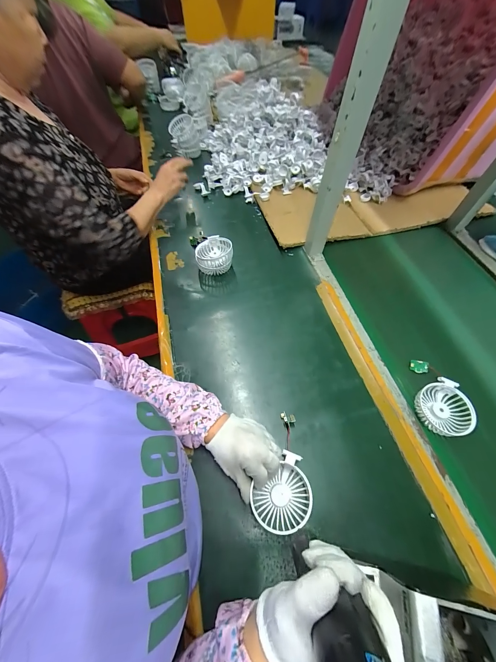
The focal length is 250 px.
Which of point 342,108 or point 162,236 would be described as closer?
point 342,108

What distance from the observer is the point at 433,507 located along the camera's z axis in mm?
379

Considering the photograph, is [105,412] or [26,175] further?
[26,175]

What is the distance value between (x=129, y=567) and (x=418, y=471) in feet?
1.395

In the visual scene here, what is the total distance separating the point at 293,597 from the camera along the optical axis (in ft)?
0.594

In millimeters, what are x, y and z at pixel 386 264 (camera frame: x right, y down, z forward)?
(377, -182, 689)

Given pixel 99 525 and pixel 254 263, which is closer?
pixel 99 525

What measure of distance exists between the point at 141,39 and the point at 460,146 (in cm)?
124.7

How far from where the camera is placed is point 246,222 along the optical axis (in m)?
0.743

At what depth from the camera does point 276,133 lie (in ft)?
2.598

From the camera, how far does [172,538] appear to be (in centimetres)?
24.1

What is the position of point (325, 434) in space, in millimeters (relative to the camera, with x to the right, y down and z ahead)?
(136, 180, 441)

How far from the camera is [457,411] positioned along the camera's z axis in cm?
44.5

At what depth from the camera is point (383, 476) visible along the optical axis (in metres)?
0.407

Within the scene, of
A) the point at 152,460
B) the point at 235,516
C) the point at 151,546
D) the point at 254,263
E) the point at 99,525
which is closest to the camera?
the point at 99,525

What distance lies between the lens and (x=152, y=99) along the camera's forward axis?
38.79 inches

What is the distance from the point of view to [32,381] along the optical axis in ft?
0.683

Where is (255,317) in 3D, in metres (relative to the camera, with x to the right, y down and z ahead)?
(0.018, -0.030, 0.571)

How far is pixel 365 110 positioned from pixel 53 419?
580 mm

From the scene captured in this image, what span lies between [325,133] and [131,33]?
2.968ft

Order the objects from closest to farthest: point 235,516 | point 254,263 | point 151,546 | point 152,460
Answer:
point 151,546, point 152,460, point 235,516, point 254,263

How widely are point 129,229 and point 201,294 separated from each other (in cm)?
22.3

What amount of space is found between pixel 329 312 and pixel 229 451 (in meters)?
0.364
